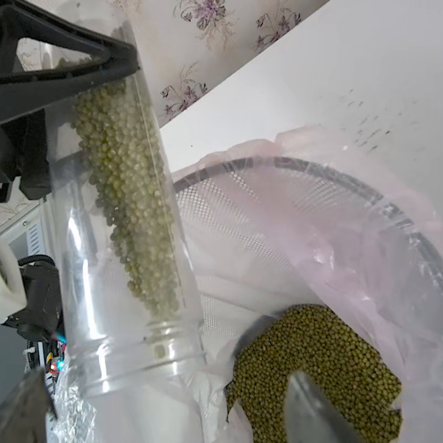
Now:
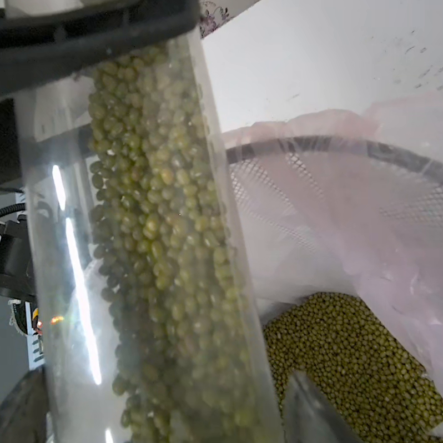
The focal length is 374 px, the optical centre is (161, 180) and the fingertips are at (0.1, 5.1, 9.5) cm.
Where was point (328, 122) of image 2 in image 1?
[251, 148]
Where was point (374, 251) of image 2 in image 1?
[302, 239]
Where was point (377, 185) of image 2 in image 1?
[286, 185]
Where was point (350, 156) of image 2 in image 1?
[264, 167]
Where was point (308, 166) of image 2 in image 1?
[245, 180]
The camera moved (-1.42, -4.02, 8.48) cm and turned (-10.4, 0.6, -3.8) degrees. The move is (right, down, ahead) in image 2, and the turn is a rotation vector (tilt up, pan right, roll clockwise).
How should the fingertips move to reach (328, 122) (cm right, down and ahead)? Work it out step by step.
Same point in image 1: (251, 148)
Lens distortion: small
Without the rotation = (251, 148) rotated by (10.4, -0.6, 3.8) degrees = (254, 84)
Parallax in x = 254 − 328 = -74 px
Pixels from centre = 254 − 161 = 93 px
Depth = (focal length × move right − pixels from centre × move ahead) / parallax = (374 × (-1.42) − 93 × 8.48) / (-74) = (-531.08 − 788.64) / (-74) = -1319.72 / (-74) = 17.8 cm
Right of the camera ≈ 7.9 cm
Down from the camera ≈ -2.6 cm
From the fingertips = (right, down, depth) − fingertips = (7.9, -2.6, 17.8) − (0.1, 5.1, 9.5) = (7.8, -7.7, 8.3) cm
Between the fingers? no
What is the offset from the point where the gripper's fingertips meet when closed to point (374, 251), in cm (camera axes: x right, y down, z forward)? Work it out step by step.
Same point in image 1: (302, 239)
Lens distortion: small
Without the rotation = (302, 239) rotated by (10.4, -0.6, 3.8) degrees = (294, 179)
Parallax in x = 294 − 374 = -80 px
Pixels from centre = 294 − 161 = 133 px
Depth = (focal length × move right − pixels from centre × move ahead) / parallax = (374 × (-1.42) − 133 × 8.48) / (-80) = (-531.08 − 1127.84) / (-80) = -1658.92 / (-80) = 20.7 cm
Right of the camera ≈ 11.7 cm
Down from the camera ≈ 3.7 cm
From the fingertips = (right, down, depth) − fingertips = (11.7, 3.7, 20.7) − (0.1, 5.1, 9.5) = (11.6, -1.4, 11.2) cm
Between the fingers? no
